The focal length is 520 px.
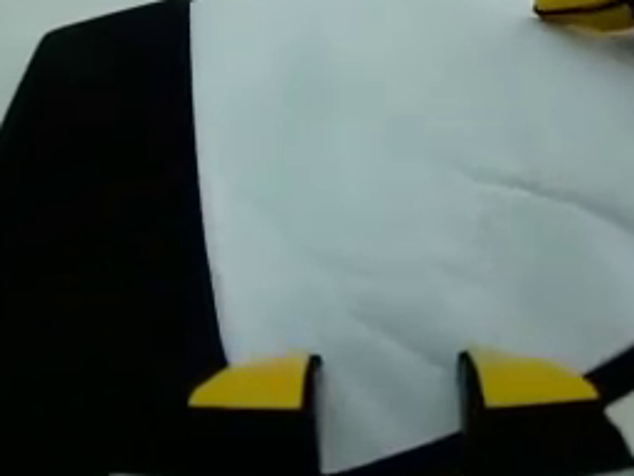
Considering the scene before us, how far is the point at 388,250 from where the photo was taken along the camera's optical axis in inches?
6.08

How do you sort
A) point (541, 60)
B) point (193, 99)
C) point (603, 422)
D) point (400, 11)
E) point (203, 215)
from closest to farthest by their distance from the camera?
point (603, 422) < point (203, 215) < point (541, 60) < point (193, 99) < point (400, 11)

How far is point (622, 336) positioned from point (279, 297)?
0.314 ft

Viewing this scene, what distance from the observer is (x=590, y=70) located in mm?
193

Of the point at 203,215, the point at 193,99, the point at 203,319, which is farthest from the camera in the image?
the point at 193,99

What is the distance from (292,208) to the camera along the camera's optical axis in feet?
0.567

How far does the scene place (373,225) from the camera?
162 millimetres

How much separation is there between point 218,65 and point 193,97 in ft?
0.090

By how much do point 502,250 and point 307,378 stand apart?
2.82 inches

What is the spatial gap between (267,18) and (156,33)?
70 millimetres

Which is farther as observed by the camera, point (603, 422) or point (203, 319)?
point (203, 319)

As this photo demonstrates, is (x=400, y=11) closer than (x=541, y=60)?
No

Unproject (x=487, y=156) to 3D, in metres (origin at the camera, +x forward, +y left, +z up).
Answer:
(0.172, -0.059, 0.027)

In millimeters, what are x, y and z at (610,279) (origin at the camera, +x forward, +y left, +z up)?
(131, -82, -16)

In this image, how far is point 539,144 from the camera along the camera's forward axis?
0.170 m

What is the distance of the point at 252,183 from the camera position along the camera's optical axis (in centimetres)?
18.4

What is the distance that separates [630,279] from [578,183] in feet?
0.133

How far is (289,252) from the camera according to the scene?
16.0cm

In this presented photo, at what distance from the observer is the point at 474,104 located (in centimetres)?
19.2

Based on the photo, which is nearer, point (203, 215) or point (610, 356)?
point (610, 356)

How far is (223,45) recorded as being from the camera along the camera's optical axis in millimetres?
259

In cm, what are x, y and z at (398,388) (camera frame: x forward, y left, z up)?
(12.7, -1.9, -3.9)

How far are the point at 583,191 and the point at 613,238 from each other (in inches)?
0.84
